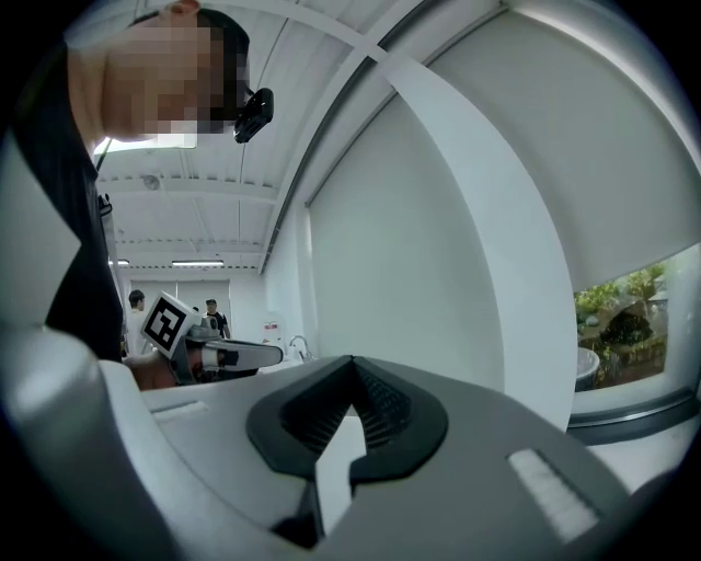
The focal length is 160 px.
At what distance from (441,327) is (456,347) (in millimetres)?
104

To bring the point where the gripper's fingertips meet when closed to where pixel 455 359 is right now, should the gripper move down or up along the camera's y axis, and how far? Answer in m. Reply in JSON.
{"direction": "down", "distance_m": 0.281}

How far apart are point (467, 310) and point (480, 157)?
53.9 centimetres

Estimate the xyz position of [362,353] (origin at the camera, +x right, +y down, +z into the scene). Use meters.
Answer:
(0.070, 0.509, 1.066)

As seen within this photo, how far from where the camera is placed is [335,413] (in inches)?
3.36

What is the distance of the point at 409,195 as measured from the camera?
2.534 feet

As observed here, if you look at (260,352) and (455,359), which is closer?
(260,352)

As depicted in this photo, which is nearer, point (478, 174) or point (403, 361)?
point (478, 174)

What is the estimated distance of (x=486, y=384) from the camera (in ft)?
1.488

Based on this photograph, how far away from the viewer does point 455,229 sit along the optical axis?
0.593 meters

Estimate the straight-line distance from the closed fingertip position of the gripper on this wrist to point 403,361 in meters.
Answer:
0.826

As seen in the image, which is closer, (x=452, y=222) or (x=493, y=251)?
(x=493, y=251)

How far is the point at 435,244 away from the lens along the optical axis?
66.7 cm

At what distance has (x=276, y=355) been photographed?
0.202 metres

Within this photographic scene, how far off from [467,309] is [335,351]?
1.111 metres

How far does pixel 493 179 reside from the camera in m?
0.351

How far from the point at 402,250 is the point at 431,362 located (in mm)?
555

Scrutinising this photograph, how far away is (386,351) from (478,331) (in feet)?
1.694

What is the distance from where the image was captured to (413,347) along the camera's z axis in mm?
744

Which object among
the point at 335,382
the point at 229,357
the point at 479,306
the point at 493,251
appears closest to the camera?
the point at 335,382

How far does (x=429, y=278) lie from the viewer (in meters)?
0.692

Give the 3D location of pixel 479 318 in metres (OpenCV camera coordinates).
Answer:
(0.469, 0.146, 0.512)

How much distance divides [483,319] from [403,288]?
0.392 m

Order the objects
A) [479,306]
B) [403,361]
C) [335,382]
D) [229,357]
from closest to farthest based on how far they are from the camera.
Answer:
1. [335,382]
2. [229,357]
3. [479,306]
4. [403,361]

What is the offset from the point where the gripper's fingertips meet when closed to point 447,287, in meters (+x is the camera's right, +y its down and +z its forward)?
(0.400, -0.016, 0.517)

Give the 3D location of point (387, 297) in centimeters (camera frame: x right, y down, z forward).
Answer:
(19.7, 10.5, 89.9)

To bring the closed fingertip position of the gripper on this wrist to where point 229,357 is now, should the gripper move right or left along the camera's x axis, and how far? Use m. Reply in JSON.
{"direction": "left", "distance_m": 0.138}
